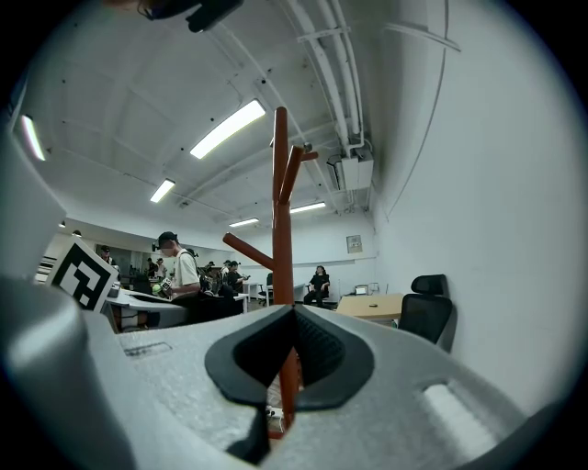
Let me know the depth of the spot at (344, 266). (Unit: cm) 411.1
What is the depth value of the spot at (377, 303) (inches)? 61.4
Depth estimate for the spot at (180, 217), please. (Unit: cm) 379.9
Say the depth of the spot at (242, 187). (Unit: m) 3.506
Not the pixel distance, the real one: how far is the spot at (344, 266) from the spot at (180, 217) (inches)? 218.7
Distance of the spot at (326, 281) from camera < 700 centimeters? Yes.
